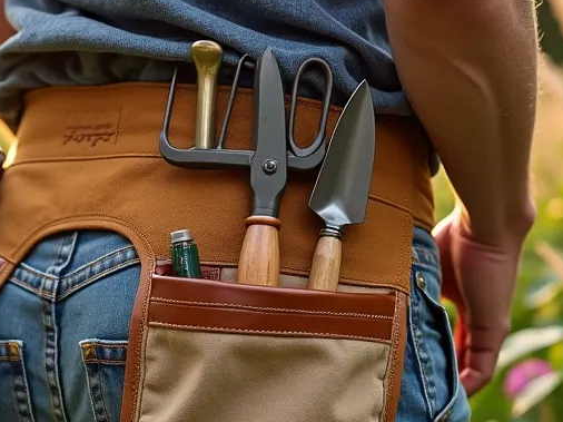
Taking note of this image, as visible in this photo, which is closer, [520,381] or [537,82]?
[537,82]

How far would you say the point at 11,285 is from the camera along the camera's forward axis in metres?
1.09

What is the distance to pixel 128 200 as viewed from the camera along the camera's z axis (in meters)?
1.06

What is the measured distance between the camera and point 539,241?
10.3 ft

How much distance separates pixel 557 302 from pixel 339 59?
1846mm

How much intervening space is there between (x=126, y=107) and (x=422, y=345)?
39 centimetres

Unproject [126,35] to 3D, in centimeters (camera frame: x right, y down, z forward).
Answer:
(-15, -17, 106)

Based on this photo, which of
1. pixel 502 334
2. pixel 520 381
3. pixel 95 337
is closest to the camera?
pixel 95 337

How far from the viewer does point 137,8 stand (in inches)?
42.1

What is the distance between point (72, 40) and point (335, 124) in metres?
0.28

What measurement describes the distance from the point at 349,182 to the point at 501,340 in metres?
0.39

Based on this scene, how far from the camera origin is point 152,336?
96 cm

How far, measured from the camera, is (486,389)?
2359mm

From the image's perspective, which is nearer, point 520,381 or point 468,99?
point 468,99

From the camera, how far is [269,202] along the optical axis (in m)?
1.02

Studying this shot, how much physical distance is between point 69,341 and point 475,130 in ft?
1.50

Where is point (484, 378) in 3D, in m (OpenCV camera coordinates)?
(0.25, 0.20, 1.31)

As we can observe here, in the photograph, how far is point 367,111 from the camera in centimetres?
104

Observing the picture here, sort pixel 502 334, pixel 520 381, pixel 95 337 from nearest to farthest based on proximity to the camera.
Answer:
pixel 95 337 < pixel 502 334 < pixel 520 381

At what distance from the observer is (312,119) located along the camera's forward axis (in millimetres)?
1073

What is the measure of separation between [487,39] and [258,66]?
22 cm

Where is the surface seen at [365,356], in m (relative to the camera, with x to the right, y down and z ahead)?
(0.08, 0.13, 0.98)
